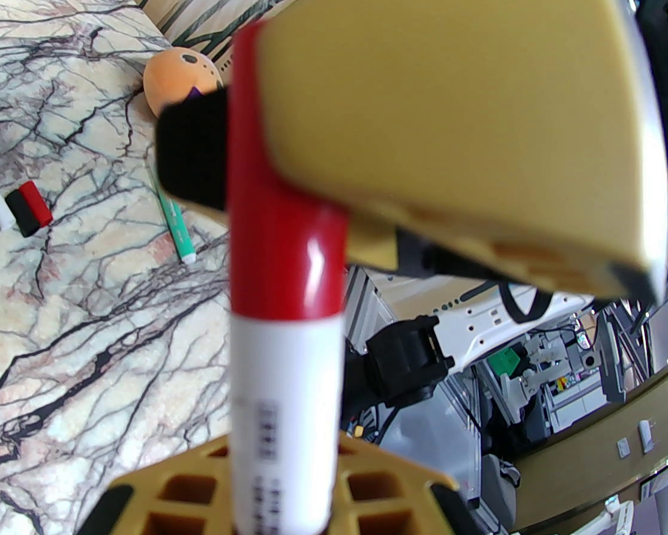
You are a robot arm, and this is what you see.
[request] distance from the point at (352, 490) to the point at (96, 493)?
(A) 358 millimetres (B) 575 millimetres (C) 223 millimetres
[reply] C
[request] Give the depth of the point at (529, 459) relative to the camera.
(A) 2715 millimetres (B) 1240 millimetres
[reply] A
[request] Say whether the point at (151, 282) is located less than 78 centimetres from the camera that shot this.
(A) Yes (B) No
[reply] A
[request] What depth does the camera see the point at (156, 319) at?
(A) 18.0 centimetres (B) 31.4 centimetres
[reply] B
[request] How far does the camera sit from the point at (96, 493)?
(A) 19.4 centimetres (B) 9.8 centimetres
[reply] A
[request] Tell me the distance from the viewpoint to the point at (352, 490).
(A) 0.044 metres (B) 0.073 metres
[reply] B
